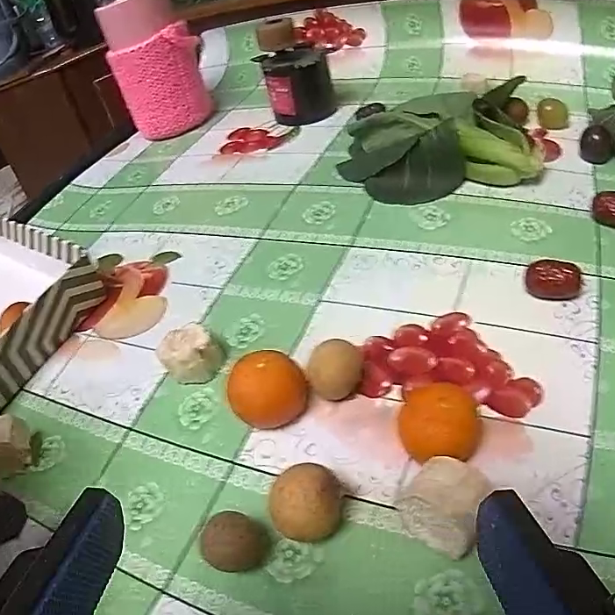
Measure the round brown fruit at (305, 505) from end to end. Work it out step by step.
Actual span ≈ 2.6 cm
Endpoints: (305, 463), (305, 541)
Apparent span = 541 - 463 = 78 px
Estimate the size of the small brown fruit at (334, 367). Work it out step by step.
Actual span ≈ 2.5 cm
Endpoints: (326, 399), (342, 339)
Apparent span = √((342 - 326)² + (399 - 339)²) = 62 px
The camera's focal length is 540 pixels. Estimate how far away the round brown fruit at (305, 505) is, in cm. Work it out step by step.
Depth = focal length × actual span / apparent span = 540 × 2.6 / 78 = 18.0 cm
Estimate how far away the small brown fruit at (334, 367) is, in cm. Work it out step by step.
Depth = focal length × actual span / apparent span = 540 × 2.5 / 62 = 21.8 cm
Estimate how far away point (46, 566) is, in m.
0.08
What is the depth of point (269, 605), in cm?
17.0
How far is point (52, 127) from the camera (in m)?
1.37
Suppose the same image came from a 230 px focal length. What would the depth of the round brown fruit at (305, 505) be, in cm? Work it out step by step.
Depth = focal length × actual span / apparent span = 230 × 2.6 / 78 = 7.7 cm
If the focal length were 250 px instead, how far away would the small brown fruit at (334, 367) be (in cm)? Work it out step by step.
Depth = focal length × actual span / apparent span = 250 × 2.5 / 62 = 10.1 cm
